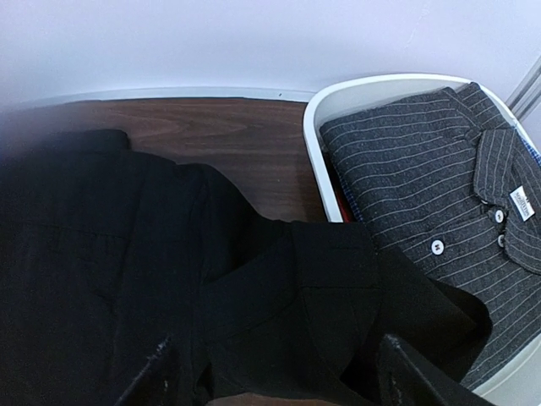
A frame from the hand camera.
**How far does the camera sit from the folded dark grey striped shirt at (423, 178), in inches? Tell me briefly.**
I'd say 8.9 inches.

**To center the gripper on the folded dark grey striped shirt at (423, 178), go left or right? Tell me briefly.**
My answer: right.

